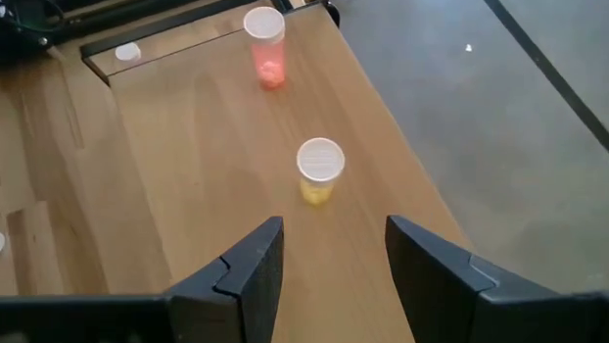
The camera is separated from the standing yellow bottle @ (318, 173) by seventeen centimetres.
The scene depth at the spot at (528, 37) is one hundred fifty-three centimetres.
The spot at (576, 17) sits one hundred fifty-eight centimetres from the camera.
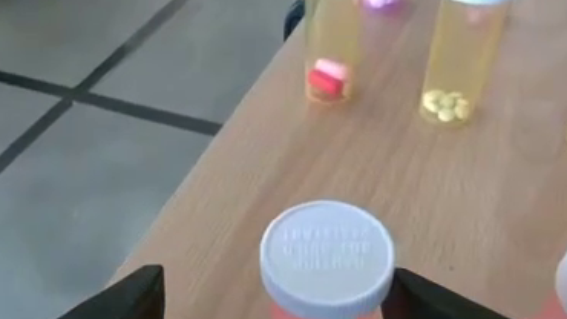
The camera is separated from the red-orange bottle @ (325, 305) by nine centimetres.
The scene depth at the spot at (103, 171) is one hundred sixty-four centimetres.
The spot at (308, 40) sits twenty-two centimetres from the camera.
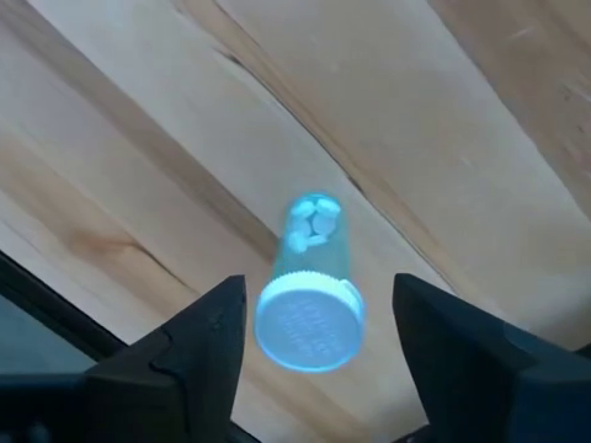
The camera is separated from the pale green bottle @ (312, 289) by nine centimetres.
The scene depth at the spot at (501, 30) is twelve centimetres.
The spot at (238, 417) sits twenty-two centimetres from the camera.
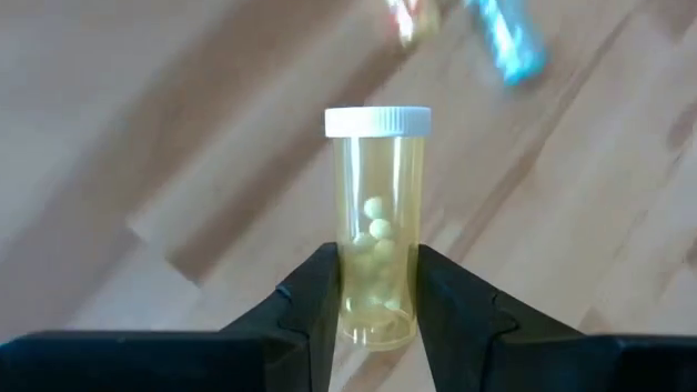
The camera is separated from the yellow pill bottle @ (379, 223) by nine centimetres.
The scene depth at the spot at (112, 327) is eighteen centimetres.
The spot at (625, 163) sits twenty-three centimetres from the camera.
